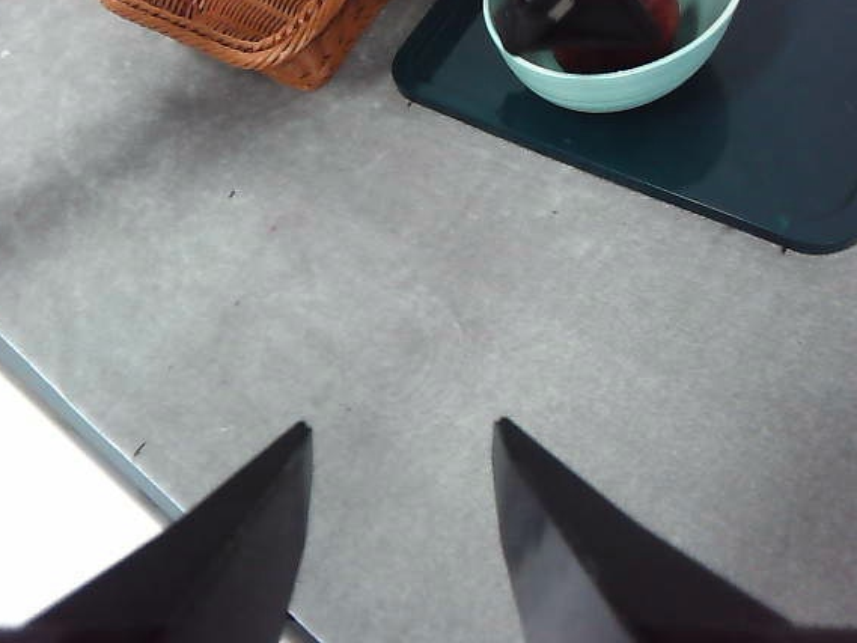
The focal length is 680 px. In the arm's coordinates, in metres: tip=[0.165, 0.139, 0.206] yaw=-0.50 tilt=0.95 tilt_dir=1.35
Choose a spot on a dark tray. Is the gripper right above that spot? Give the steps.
Dark tray: at (756, 146)
Going straight down, the gripper lands at: (556, 572)
Gap right in the image ≈ 0.113 m
Gap up in the image ≈ 0.181 m
Image right, in the arm's axes = (cos(yaw), sin(yaw)) = (cos(-0.50), sin(-0.50)) = (0.878, -0.479)
Image up, in the arm's axes = (-sin(yaw), cos(yaw)) = (0.479, 0.878)
Move = gap right × image right + gap up × image up = 0.113 × (0.878, -0.479) + 0.181 × (0.479, 0.878) = (0.186, 0.105) m
New position = tip + move = (0.165, 0.139) + (0.186, 0.105) = (0.351, 0.244) m
Distance to move = √(0.186² + 0.105²) = 0.214 m
Lined up (within 0.02 m)? 0.214 ≥ 0.02, so no
